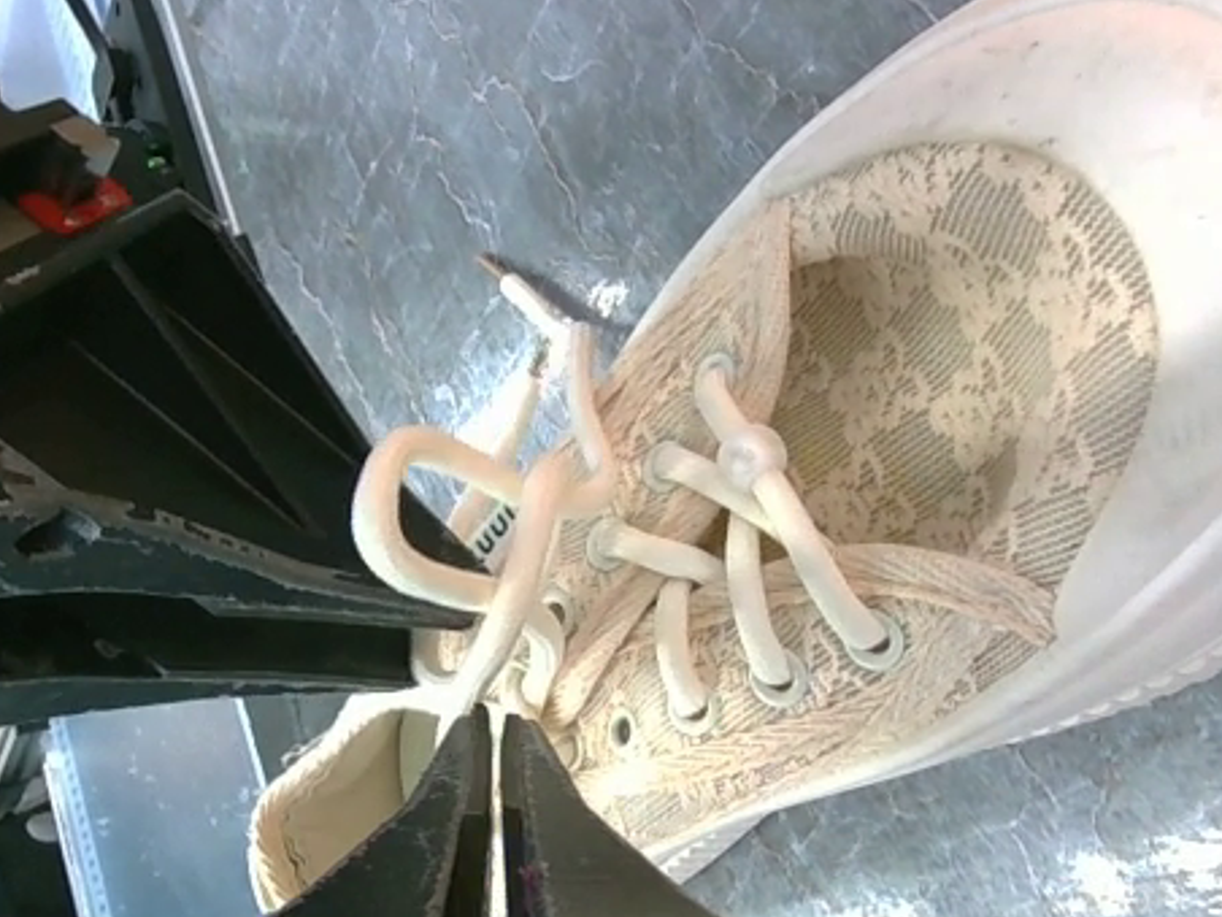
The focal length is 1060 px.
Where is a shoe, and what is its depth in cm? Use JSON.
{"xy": [969, 453], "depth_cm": 14.8}
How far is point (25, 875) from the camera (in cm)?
94.8
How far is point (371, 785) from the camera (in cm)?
26.4
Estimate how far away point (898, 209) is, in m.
0.134
